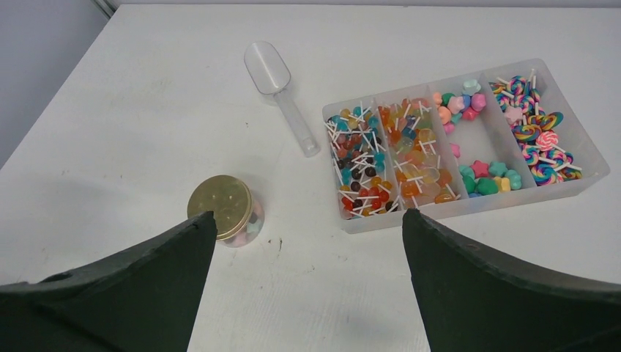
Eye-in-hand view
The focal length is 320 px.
Among the gold lid seen at (220, 194) and the scoop seen at (266, 66), the end effector's fingertips are closer to the gold lid.
